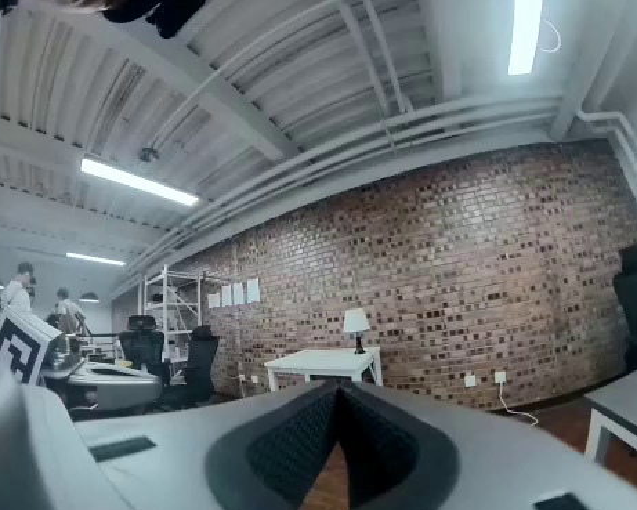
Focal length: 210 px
### Estimate the camera's range to the spot at <152, 342>. Use a full sentence.
Along the camera's viewing axis, the spot at <152, 342> is 1.90 metres out.

### camera to the spot at <419, 134> distance pls
Use a full sentence.
From where the picture was taken, the spot at <419, 134> is about 1.73 metres away.

### Pick the farther one: the spot at <227, 266> or the spot at <467, 295>. Use a full sentence.
Of the spot at <227, 266> and the spot at <467, 295>, the one sitting further away is the spot at <227, 266>.

